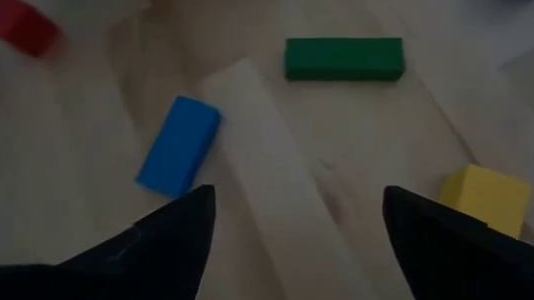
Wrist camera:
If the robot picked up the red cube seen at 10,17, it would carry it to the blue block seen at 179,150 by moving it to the right in the frame.
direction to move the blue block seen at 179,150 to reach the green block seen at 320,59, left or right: right
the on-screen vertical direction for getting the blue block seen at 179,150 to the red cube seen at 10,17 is up
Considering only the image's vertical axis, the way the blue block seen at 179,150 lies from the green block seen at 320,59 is down.
